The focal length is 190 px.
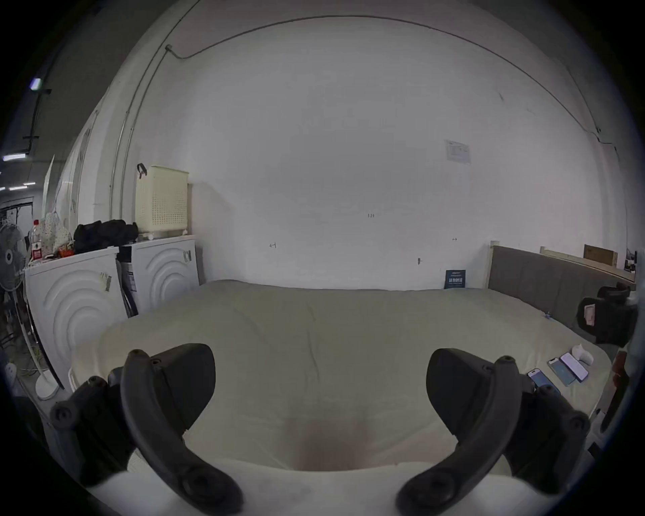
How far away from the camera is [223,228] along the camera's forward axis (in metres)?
1.266

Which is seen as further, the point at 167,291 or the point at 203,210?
the point at 203,210

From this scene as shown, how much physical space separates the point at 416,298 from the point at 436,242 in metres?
0.436

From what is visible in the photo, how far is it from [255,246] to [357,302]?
778 mm

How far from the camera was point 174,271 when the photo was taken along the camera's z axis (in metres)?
0.984

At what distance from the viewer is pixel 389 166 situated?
3.541 feet

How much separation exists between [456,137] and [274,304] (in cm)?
163.6

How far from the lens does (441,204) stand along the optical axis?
1083 mm

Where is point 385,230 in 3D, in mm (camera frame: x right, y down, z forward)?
(394, -176, 1153)

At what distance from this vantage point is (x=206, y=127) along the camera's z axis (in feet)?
3.720

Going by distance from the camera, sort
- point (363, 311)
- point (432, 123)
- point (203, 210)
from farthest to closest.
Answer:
point (203, 210)
point (432, 123)
point (363, 311)

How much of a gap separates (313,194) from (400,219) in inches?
22.49

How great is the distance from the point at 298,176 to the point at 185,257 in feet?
3.063

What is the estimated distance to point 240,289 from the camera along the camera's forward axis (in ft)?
3.591

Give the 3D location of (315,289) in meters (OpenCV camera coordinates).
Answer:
(-0.042, 0.188, 1.152)

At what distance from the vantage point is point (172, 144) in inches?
46.10

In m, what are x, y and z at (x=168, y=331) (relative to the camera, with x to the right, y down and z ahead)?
(-0.594, 0.278, 0.543)

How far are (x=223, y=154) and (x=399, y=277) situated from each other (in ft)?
5.049

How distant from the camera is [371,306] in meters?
0.899

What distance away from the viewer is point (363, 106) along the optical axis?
101.3 centimetres

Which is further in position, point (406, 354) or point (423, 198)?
point (423, 198)

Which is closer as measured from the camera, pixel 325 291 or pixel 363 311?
pixel 363 311

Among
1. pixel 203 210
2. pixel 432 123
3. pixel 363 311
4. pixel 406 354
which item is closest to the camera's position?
pixel 406 354
